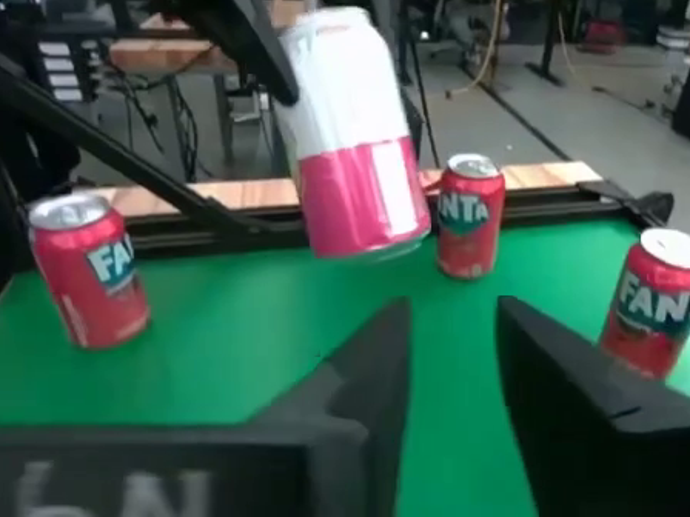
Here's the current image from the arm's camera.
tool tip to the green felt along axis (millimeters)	326
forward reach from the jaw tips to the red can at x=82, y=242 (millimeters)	251
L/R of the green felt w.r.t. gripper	left
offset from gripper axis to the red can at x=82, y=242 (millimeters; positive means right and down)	[-260, 78]
